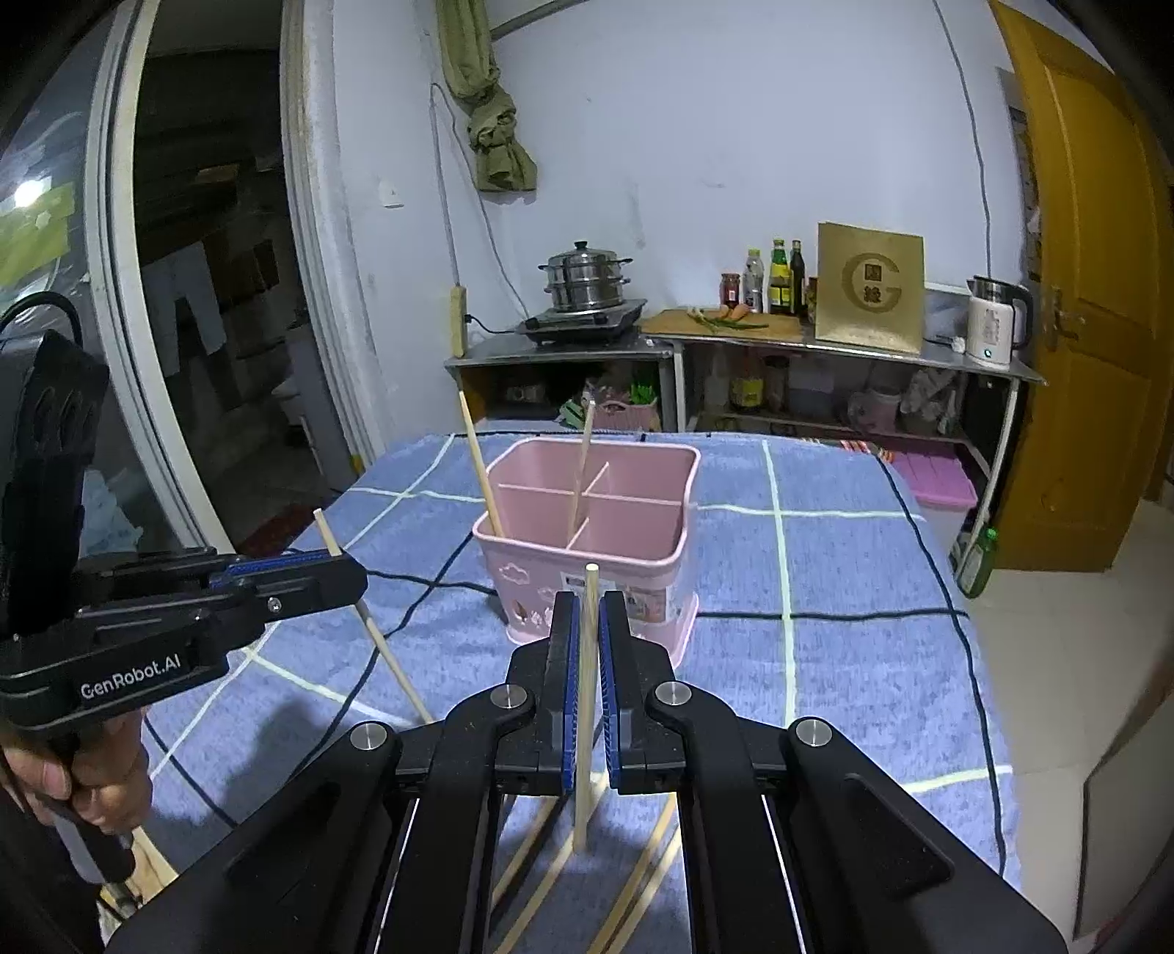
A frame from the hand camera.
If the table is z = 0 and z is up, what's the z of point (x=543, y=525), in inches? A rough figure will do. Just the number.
4
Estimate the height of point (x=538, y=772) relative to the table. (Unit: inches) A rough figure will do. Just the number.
8
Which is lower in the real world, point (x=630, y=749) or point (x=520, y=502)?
point (x=520, y=502)
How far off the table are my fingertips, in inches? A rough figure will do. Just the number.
7
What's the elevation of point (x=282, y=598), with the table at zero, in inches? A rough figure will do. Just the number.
8
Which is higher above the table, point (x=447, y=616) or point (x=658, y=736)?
point (x=658, y=736)
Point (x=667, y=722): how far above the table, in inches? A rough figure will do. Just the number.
8
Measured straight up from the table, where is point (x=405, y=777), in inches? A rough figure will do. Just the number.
8
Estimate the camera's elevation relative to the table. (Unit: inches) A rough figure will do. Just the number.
11
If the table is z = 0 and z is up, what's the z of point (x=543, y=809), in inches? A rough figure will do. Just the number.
0
